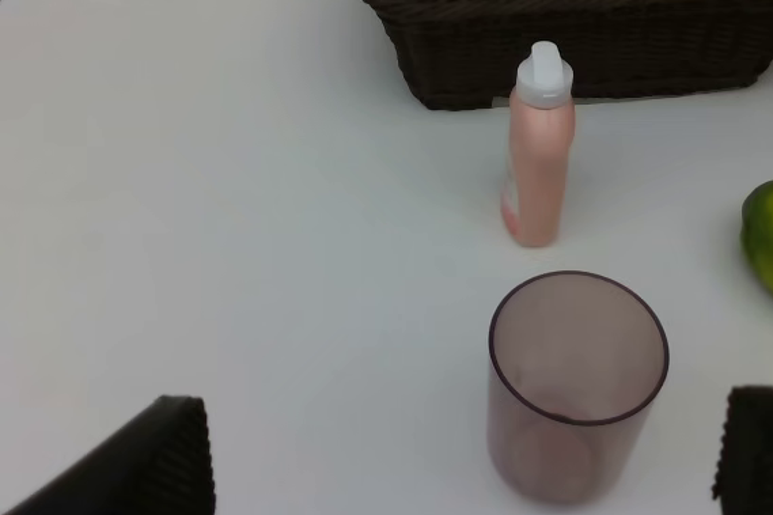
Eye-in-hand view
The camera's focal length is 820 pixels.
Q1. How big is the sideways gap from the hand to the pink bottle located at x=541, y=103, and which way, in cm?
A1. Just about 4.7 centimeters right.

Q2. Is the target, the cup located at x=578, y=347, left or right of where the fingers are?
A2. Right, as far as I can tell.

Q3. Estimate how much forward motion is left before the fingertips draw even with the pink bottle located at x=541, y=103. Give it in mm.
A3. Something like 294 millimeters.

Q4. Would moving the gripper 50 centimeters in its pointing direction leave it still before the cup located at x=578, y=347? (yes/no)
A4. no

